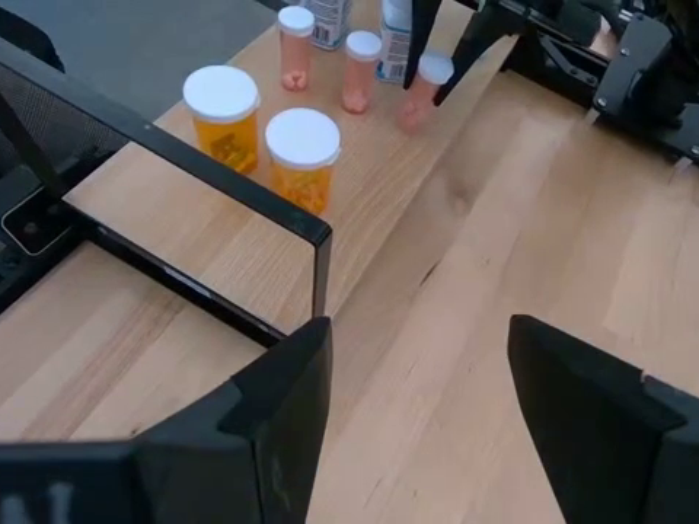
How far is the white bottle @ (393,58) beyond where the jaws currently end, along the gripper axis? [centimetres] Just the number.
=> 33.9
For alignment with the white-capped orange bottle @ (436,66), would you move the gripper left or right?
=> right
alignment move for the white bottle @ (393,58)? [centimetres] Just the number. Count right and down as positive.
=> [-0.5, -7.4]
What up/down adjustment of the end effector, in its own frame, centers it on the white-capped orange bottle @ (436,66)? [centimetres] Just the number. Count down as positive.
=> -6.6
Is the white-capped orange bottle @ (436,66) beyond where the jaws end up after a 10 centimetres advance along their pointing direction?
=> yes
